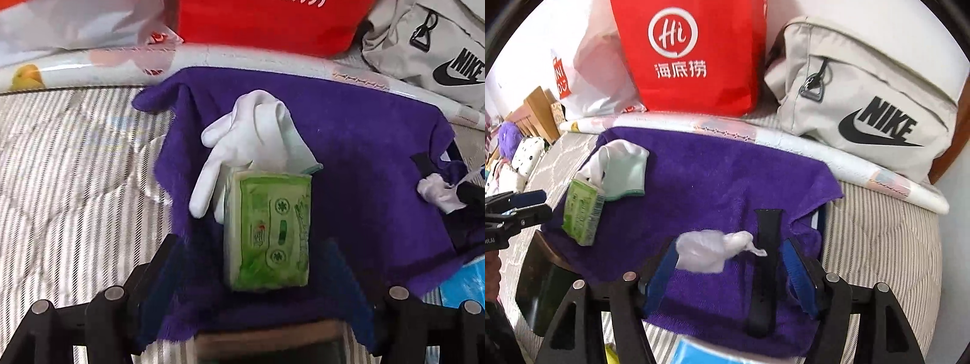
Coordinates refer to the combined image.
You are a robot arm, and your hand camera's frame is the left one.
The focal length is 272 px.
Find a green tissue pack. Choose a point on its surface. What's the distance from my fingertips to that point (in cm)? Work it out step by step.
Where the fingertips would meet: pixel (255, 240), depth: about 13.1 cm
Green tissue pack: pixel (270, 230), depth: about 15.5 cm
Forward = object depth - fingertip depth = 15.5 - 13.1 = 2.4 cm
Right of the fingertips: about 0.8 cm
Down from the fingertips: about 0.0 cm
Total distance = sqrt(forward^2 + right^2 + down^2) = sqrt(2.4^2 + 0.8^2 + 0.0^2) = 2.5 cm
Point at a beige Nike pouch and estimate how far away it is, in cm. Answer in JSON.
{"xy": [433, 39], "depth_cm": 28.9}
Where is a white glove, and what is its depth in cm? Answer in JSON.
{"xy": [252, 132], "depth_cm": 17.7}
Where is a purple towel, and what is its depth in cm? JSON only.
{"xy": [371, 150], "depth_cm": 27.2}
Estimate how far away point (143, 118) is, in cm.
23.0
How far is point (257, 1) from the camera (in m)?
0.26
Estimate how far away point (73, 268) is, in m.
0.15
